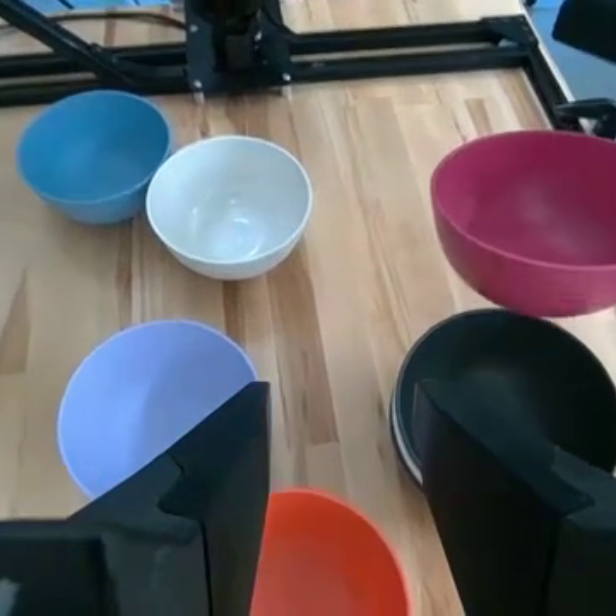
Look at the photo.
Test item: indicate whether the black bowl located at x=527, y=370 is located left or right of the gripper.
right
Euclidean distance, fingertips → the red bowl located at x=565, y=228 (centimetres)? Just the number.
32.1
how far is the black bowl located at x=527, y=370 in front of gripper along the direction its pointing
Measure in centimetres. Just the number.
32.9
